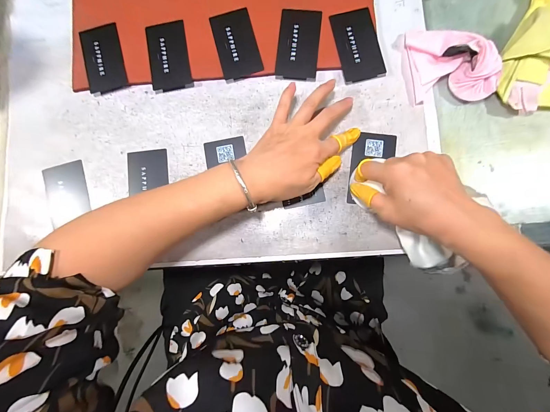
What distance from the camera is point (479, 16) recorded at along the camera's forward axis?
324mm

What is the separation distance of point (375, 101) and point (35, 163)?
0.433 meters

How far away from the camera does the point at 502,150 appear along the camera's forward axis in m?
0.305

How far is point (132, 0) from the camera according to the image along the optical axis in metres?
0.337

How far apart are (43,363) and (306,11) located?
1.370 feet

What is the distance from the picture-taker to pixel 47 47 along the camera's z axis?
33.8 centimetres

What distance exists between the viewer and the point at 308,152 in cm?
25.8

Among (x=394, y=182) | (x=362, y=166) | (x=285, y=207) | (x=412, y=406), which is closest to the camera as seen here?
(x=412, y=406)

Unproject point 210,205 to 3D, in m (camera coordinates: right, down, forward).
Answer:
(-0.058, 0.000, 0.231)

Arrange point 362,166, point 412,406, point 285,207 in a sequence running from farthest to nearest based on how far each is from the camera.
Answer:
point 285,207
point 362,166
point 412,406

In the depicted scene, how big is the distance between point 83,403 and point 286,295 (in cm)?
25.1

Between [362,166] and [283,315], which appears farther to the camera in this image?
[283,315]

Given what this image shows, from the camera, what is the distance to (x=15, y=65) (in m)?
0.344

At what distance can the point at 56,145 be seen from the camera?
0.330 meters

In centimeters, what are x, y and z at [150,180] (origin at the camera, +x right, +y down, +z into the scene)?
(-15.4, -3.1, 31.9)

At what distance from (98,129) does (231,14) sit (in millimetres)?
223

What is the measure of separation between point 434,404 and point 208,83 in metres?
0.380

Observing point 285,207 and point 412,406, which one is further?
point 285,207

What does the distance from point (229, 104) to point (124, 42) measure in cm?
15.7

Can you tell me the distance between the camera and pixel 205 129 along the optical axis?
321mm

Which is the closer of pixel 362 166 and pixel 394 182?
pixel 394 182

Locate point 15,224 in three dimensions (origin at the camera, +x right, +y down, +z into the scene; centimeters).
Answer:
(-32.5, 2.3, 32.4)

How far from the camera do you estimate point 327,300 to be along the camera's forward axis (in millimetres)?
414
